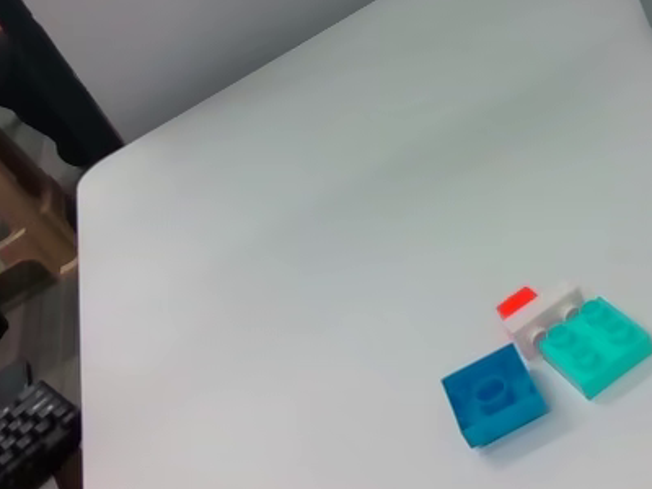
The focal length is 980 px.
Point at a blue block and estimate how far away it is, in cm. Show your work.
Pixel: (496, 403)
Opposite edges: (454, 417), (531, 377)
Size in pixels = √((531 − 454)² + (417 − 377)²) = 87 px
True size ≈ 3.2 cm
Depth = focal length × true size / size in pixels = 980 × 3.2 / 87 = 36.0 cm
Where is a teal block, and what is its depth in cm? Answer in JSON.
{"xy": [600, 349], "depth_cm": 35.9}
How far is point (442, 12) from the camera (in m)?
0.703
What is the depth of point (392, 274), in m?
0.472
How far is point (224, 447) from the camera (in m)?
0.426
